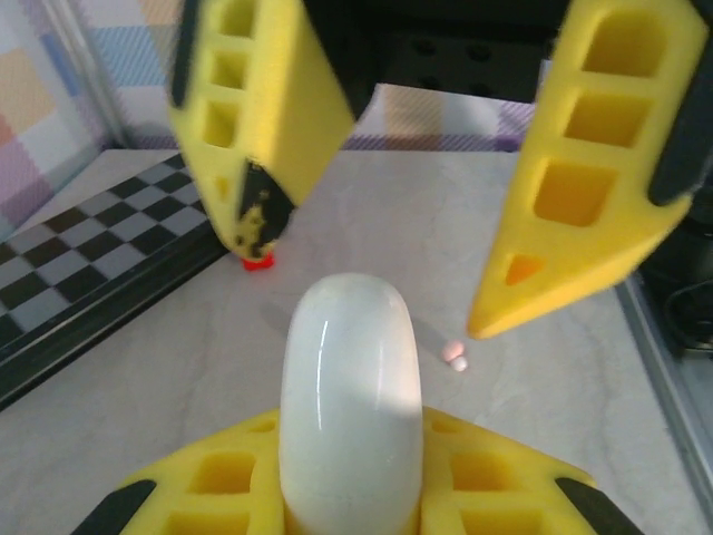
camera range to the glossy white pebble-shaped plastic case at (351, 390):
5.3cm
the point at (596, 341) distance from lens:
37.1cm
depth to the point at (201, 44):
9.6cm
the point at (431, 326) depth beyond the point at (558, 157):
32.8cm
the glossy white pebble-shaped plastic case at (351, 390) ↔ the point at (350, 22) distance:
10.4cm
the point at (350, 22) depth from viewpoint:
11.8cm
